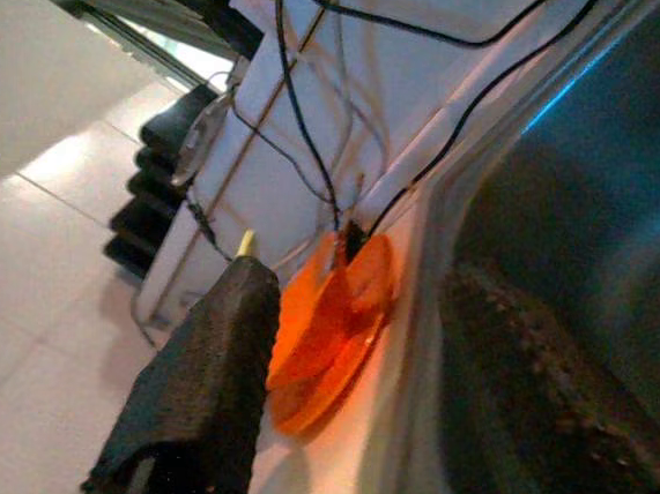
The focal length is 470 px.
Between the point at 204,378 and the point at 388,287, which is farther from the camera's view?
the point at 388,287

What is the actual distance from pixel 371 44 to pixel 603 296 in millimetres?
337

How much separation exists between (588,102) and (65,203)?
3.299 feet

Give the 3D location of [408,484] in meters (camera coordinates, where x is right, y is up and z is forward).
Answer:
(0.043, -0.130, 0.253)

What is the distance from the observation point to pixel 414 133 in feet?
1.77

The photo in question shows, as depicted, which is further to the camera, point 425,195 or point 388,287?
point 425,195

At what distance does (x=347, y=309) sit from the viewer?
0.45 meters

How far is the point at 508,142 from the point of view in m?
0.41

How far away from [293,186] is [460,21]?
286 millimetres

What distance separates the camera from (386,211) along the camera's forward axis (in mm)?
583

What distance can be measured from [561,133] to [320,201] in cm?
30.9

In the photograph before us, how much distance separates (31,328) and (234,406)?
94.6 centimetres

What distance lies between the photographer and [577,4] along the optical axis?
0.40 m

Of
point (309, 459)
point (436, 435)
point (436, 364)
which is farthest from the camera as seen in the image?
point (309, 459)

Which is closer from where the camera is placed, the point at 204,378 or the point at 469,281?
the point at 204,378

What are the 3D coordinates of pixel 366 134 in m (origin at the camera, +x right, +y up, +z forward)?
(0.044, 0.136, 0.553)

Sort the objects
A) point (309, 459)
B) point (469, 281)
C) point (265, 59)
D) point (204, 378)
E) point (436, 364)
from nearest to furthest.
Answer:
point (204, 378) < point (469, 281) < point (436, 364) < point (309, 459) < point (265, 59)

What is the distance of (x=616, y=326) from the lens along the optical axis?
0.40 metres

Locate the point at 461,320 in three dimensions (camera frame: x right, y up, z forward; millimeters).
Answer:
(25, -14, 87)

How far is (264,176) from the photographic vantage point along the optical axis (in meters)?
0.62

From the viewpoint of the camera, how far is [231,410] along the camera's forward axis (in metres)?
0.06

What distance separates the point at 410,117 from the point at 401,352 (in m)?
0.29

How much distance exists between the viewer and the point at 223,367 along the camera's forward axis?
66mm
